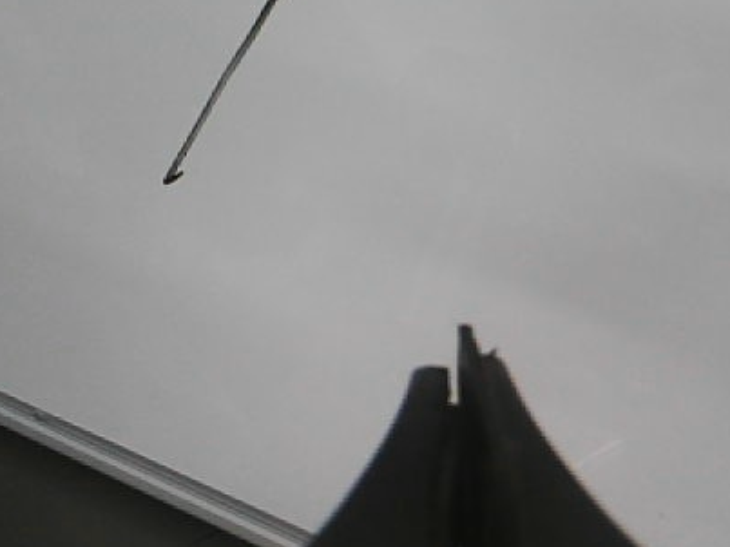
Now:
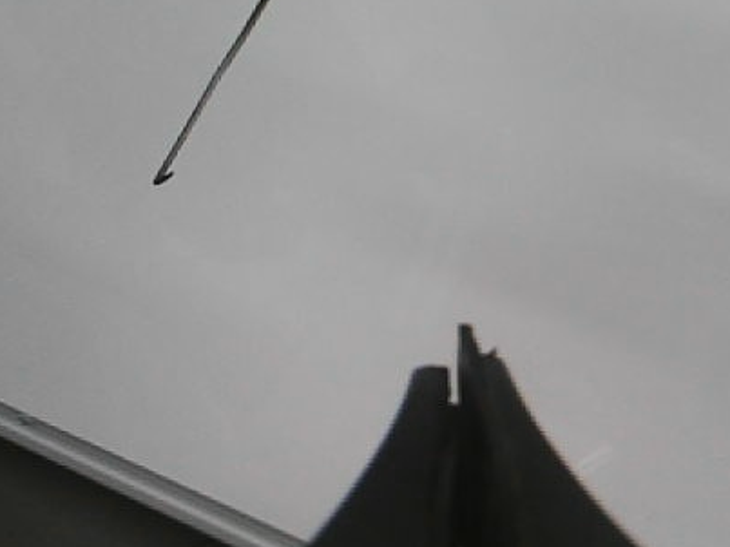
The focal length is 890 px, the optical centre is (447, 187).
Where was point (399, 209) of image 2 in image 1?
[407, 205]
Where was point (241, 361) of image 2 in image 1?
[251, 357]
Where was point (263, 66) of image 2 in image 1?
[271, 63]
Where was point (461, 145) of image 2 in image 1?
[468, 142]
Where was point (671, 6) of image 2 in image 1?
[678, 1]
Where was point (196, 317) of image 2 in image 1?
[206, 314]
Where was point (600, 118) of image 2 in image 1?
[607, 114]
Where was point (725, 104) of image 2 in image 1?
out of view
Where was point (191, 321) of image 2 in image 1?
[201, 318]
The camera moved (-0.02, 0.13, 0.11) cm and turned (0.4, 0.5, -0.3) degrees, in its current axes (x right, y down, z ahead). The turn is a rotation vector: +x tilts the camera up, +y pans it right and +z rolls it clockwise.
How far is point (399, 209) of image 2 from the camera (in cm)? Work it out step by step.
In image 1: (407, 205)
Lens distortion: small
Without the rotation = (407, 205) rotated by (-0.4, -0.5, 0.3) degrees = (399, 211)
Disparity in y = 211 - 209 = 2 px, too small to triangulate
Depth by eye ≈ 36.4 cm
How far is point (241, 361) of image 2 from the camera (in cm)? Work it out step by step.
In image 1: (251, 357)
Lens distortion: small
Without the rotation = (251, 357) rotated by (-0.4, -0.5, 0.3) degrees = (242, 363)
Disparity in y = 363 - 361 = 2 px, too small to triangulate
Depth by eye ≈ 39.8 cm
